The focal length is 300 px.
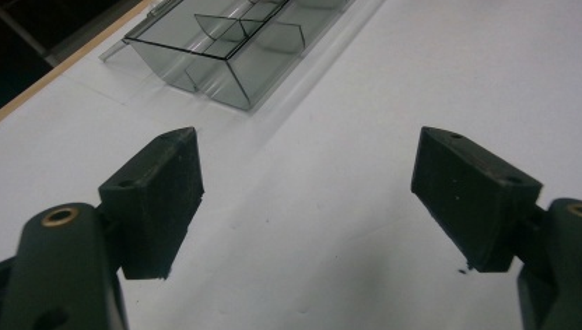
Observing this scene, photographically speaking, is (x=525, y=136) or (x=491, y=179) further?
(x=525, y=136)

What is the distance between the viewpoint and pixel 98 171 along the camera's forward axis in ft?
0.725

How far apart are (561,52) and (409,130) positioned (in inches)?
3.61

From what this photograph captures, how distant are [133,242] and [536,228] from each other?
0.311ft

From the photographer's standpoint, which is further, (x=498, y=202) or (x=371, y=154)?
(x=371, y=154)

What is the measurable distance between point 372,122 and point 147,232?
0.437 feet

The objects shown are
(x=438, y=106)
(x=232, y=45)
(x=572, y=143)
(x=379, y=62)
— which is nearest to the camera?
(x=572, y=143)

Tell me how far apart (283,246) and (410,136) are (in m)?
0.087

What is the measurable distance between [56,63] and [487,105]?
1.706 meters

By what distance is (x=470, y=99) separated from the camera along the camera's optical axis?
0.526ft

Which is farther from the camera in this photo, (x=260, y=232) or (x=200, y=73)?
(x=200, y=73)

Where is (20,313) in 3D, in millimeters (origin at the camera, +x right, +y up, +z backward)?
(-43, -23, -48)

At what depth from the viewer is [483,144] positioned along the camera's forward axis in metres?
0.143

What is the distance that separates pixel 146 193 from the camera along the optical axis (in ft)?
0.238

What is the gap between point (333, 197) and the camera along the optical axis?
151 mm

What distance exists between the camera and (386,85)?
185mm

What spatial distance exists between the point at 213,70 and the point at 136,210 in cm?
13.4

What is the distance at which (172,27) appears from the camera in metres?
0.258

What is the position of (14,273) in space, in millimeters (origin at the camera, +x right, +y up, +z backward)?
(-50, -20, -55)

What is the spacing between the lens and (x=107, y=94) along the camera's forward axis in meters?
0.287

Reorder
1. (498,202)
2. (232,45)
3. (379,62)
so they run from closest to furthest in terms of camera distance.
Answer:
(498,202), (379,62), (232,45)

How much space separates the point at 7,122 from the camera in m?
0.316

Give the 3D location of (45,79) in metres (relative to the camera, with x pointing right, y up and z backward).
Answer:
(-0.330, 0.116, -0.408)
